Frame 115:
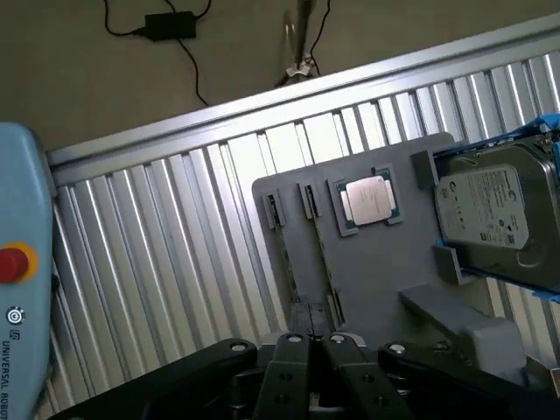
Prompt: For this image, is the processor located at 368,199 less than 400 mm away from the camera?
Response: Yes.

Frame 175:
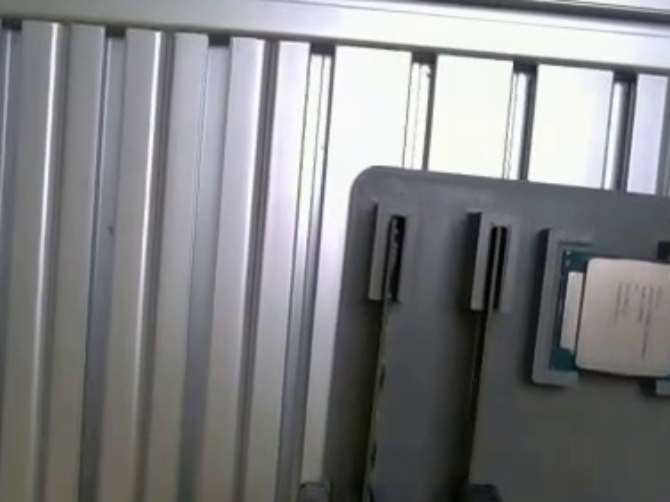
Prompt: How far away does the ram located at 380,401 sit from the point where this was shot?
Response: 267 mm.

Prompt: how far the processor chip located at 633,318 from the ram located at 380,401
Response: 99 mm.

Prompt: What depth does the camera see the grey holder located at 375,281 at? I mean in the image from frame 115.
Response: 342 mm.

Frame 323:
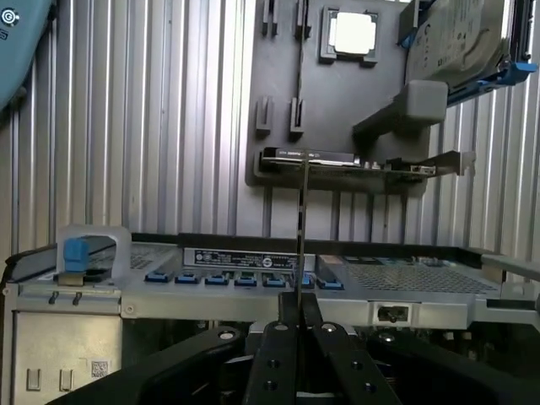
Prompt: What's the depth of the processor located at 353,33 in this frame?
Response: 352 mm.

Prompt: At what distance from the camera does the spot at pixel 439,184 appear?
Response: 388 mm.

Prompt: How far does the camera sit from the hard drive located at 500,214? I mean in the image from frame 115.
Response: 244 mm.

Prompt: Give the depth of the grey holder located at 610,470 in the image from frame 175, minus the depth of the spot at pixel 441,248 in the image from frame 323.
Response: -104 mm.

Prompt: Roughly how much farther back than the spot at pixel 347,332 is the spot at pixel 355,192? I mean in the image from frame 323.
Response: 275 mm.

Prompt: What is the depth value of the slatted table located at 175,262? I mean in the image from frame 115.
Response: 352 mm.

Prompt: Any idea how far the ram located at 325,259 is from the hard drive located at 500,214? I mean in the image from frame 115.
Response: 152 mm.

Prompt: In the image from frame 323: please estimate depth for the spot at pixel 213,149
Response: 371 mm.

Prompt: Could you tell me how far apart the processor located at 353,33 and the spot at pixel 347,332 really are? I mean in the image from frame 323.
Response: 338 mm.

